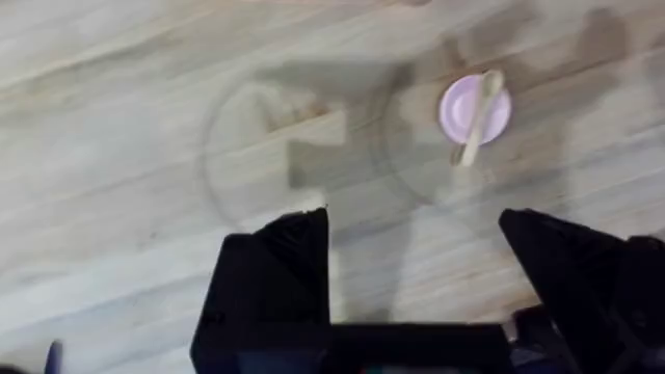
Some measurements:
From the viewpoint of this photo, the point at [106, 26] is 41 cm away.
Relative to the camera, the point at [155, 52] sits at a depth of 42 cm.
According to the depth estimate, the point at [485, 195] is 46 cm from the camera.
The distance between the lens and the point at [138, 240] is 46 cm.
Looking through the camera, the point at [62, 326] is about 48 cm away.
